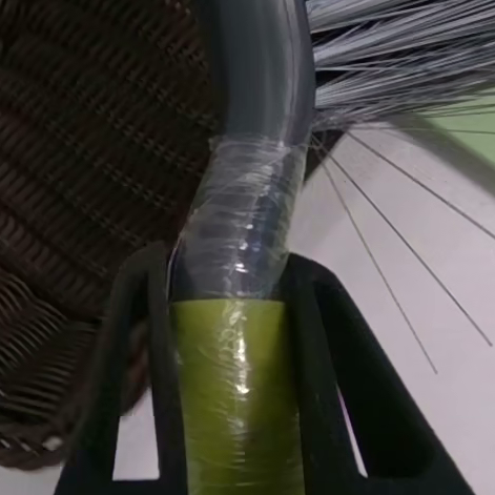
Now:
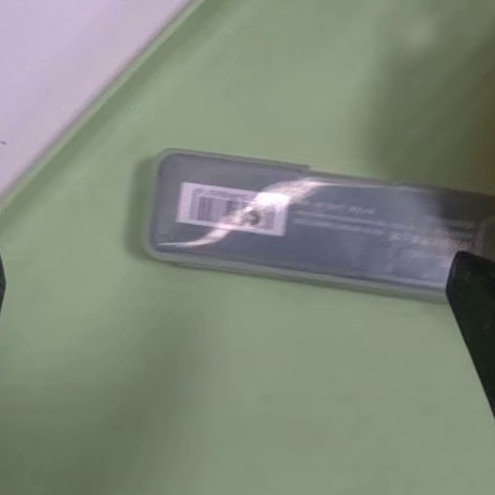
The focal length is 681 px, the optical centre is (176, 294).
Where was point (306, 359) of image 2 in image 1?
out of view
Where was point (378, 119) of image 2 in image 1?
out of view
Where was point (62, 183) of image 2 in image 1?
out of view
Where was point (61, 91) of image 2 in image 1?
out of view
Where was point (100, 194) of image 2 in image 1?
out of view
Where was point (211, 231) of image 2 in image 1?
out of view
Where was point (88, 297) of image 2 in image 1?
out of view
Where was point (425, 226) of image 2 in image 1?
out of view
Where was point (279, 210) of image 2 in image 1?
out of view
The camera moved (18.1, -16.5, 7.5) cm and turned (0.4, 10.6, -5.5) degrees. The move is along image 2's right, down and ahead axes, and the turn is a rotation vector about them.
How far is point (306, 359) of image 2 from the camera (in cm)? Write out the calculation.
Same point in image 1: out of view, so can't triangulate
Depth by eye ≈ 22.8 cm
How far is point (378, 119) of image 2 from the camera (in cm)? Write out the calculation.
Same point in image 1: out of view, so can't triangulate
Depth by eye ≈ 22.9 cm
